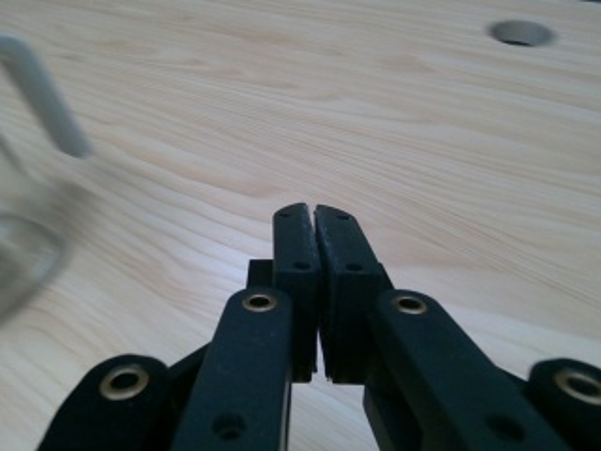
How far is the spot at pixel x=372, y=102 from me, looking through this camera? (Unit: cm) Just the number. 27.9
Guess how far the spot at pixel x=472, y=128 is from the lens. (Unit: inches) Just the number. 10.2
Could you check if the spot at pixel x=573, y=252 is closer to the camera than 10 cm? No.
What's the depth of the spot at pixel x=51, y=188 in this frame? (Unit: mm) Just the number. 230
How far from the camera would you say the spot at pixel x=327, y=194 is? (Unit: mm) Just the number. 224
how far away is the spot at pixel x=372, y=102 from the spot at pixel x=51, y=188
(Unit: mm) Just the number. 210
